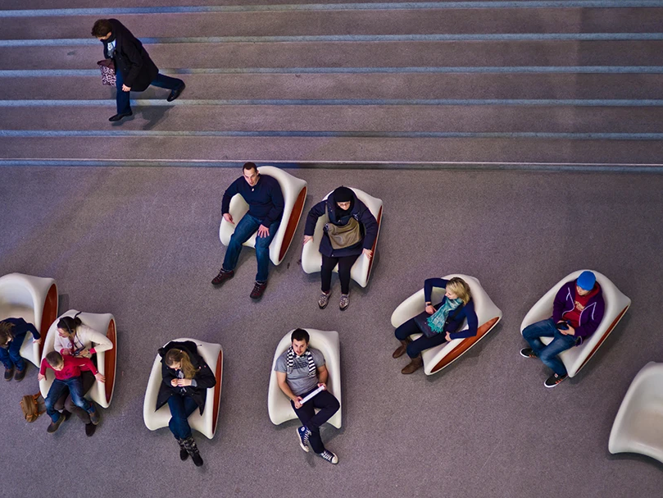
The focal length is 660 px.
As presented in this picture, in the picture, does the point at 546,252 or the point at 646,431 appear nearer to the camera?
the point at 646,431

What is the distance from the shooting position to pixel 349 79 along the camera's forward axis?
21.9 feet

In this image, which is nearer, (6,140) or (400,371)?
(400,371)

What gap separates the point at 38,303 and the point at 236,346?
1.70 meters

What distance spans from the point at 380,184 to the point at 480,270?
1278 mm

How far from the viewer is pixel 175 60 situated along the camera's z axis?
22.9ft

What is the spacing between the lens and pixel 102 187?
6528 mm

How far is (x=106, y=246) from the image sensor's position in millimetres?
6201

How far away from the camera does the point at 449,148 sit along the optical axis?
20.6 ft

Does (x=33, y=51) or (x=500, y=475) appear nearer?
(x=500, y=475)

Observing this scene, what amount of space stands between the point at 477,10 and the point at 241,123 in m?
2.71

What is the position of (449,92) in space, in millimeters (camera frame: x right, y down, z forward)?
(1171, -1552, 6486)

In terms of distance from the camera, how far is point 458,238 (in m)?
5.86

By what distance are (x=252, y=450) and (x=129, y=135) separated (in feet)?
11.5

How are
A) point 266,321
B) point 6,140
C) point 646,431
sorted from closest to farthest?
point 646,431, point 266,321, point 6,140

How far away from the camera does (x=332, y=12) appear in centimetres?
696

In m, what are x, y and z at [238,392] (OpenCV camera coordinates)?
(-0.76, 1.18, 5.39)

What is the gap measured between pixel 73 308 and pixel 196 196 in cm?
151

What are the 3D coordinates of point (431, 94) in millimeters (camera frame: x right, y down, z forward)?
(994, -1530, 6500)

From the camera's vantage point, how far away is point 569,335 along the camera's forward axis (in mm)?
4874

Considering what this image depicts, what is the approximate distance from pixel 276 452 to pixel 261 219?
193 centimetres

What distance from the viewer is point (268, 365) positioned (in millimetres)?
5472

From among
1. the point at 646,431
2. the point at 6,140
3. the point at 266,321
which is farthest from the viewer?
the point at 6,140
